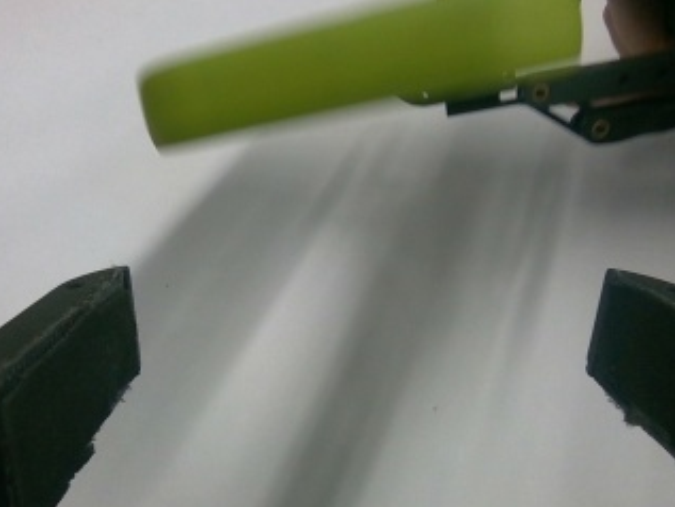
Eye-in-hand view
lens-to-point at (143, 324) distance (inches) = 7.7
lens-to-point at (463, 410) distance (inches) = 7.5
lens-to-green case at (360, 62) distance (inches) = 5.7
